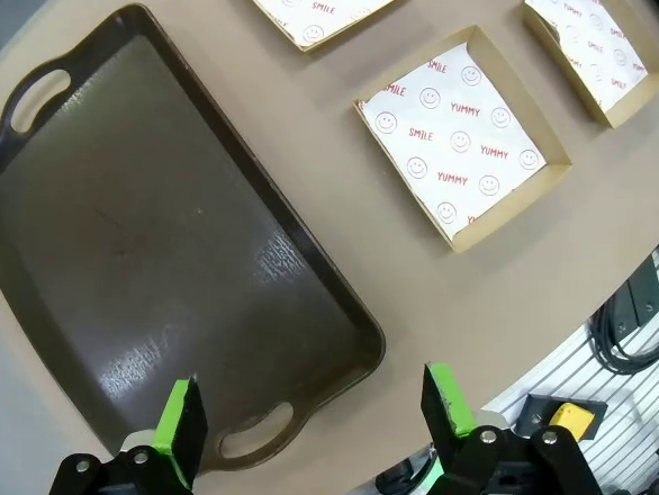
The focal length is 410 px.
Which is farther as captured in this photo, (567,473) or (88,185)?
(88,185)

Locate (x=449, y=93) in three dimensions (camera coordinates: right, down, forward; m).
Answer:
(0.102, -0.130, 0.319)

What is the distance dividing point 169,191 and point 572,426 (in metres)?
0.58

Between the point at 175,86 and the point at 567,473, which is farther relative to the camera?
the point at 175,86

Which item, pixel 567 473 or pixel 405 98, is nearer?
pixel 567 473

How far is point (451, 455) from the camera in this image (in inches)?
3.90

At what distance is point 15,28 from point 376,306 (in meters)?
0.50

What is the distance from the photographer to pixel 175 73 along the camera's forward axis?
31.3 cm

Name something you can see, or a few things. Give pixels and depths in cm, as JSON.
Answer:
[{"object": "bare brown tray", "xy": [136, 254], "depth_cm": 32.7}]

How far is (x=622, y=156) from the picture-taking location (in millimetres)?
321

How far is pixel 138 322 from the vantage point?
1.088 ft

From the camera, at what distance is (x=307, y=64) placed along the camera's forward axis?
319 mm

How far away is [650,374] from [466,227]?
0.48m

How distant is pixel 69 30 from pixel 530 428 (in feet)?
2.43

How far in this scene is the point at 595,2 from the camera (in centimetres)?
30.7

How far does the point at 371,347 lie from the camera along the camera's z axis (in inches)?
12.48

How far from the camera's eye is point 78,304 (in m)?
0.33

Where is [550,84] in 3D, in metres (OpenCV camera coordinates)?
(0.204, -0.150, 0.317)
